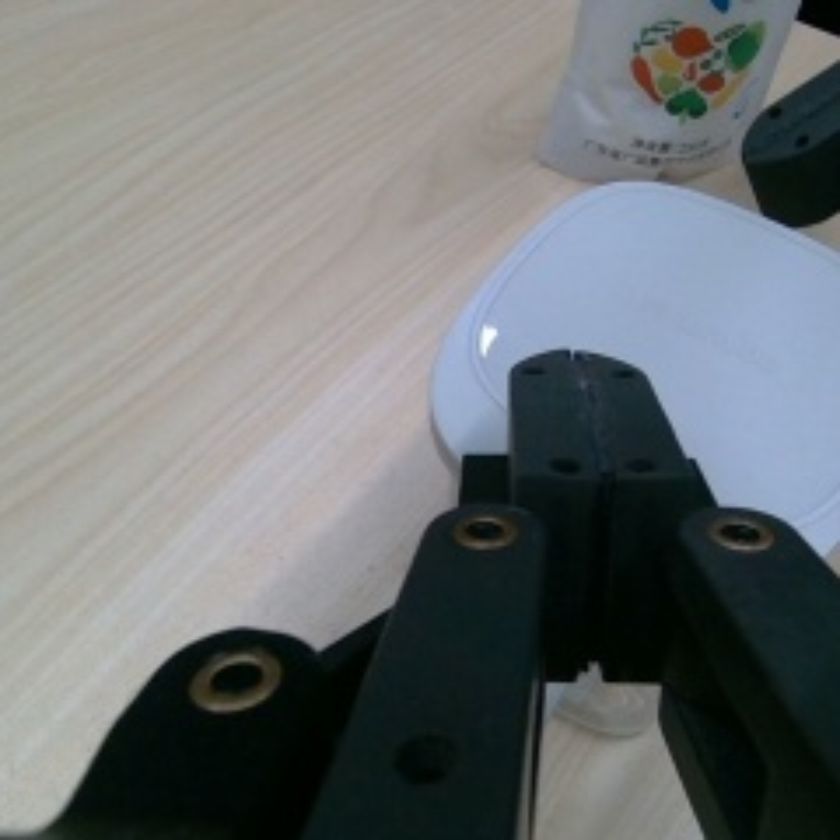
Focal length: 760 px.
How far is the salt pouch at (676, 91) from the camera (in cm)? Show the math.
Real span ≈ 8.5 cm
Edge pixels: (558, 91), (764, 91)
Apparent span = 764 - 558 = 206 px
Distance from the camera = focal length · real span / apparent span = 760 · 8.5 / 206 = 31.4 cm
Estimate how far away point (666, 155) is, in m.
0.328
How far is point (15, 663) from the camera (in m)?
0.201
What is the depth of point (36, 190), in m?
0.309
